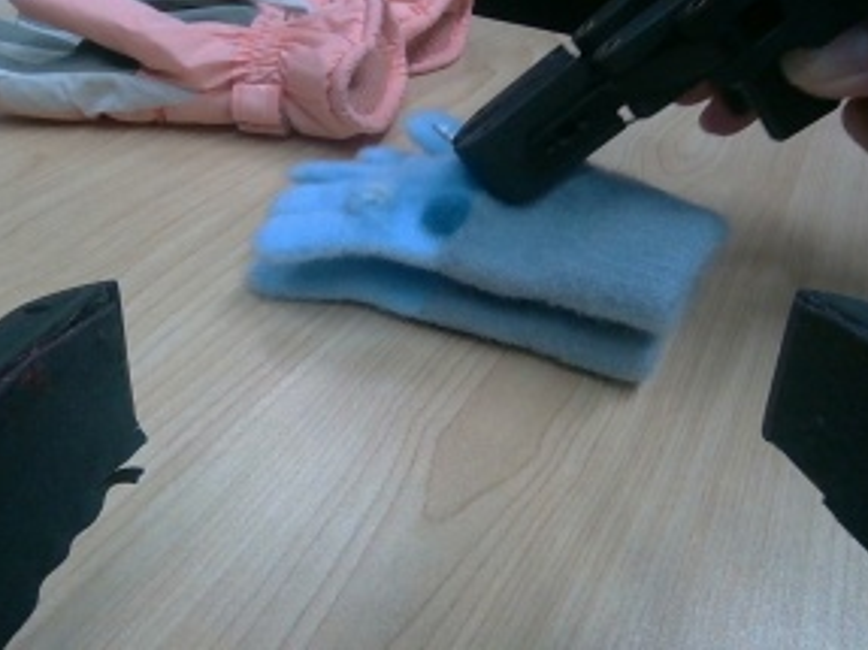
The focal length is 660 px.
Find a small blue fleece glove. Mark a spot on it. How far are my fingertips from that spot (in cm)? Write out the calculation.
Where the fingertips would meet: pixel (446, 325), depth ~ 11.2 cm
Small blue fleece glove: pixel (558, 276), depth ~ 16.9 cm
Forward = object depth - fingertip depth = 16.9 - 11.2 = 5.7 cm
Right of the fingertips ~ 3.4 cm
Down from the fingertips ~ -0.9 cm
Distance = sqrt(forward**2 + right**2 + down**2) = sqrt(5.7**2 + 3.4**2 + (-0.9)**2) = 6.7 cm
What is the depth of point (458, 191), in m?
0.180
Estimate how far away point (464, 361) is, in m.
0.185
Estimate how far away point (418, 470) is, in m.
0.155
